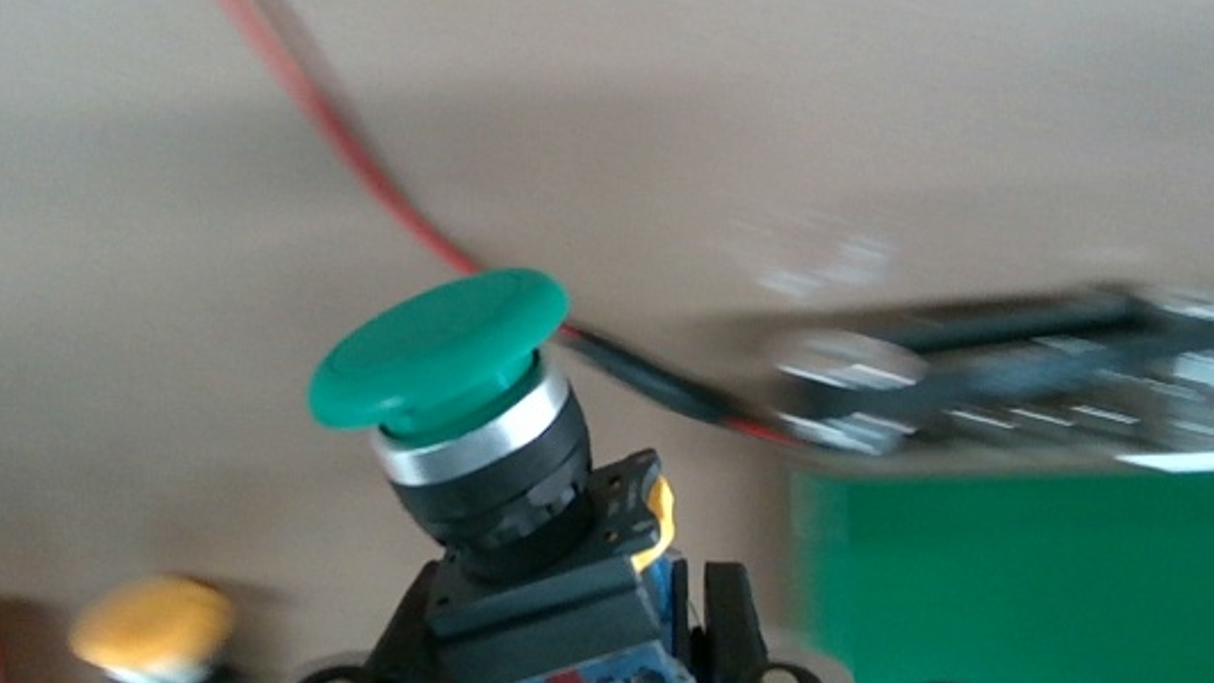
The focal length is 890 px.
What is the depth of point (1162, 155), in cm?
25.2
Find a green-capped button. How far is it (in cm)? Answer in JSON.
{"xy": [438, 363], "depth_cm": 11.7}
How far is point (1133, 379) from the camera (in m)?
0.224
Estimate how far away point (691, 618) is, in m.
0.147
